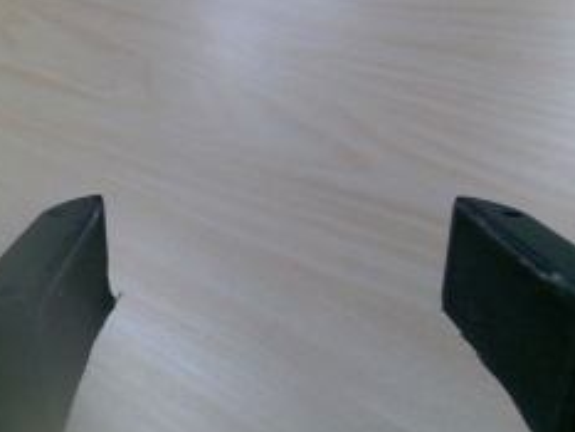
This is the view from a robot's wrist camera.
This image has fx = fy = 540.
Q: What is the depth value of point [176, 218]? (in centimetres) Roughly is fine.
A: 20 centimetres
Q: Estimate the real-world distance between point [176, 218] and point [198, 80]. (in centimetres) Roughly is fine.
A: 8 centimetres
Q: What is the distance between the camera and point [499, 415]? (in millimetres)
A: 152 millimetres
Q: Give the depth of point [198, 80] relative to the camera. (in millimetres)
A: 247 millimetres
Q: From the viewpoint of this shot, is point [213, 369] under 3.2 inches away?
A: no
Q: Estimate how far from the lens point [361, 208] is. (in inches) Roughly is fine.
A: 8 inches
